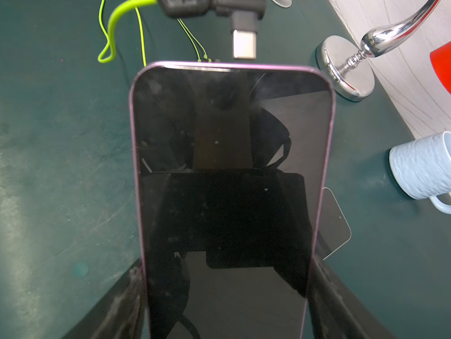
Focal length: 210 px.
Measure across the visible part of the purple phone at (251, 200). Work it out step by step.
Real span ≈ 8.1 cm
Opposite edges: (137, 200), (320, 200)
Span in the image = 320 − 137 = 183 px
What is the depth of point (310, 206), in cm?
9.3
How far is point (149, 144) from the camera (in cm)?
8.0
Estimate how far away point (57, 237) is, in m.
0.17
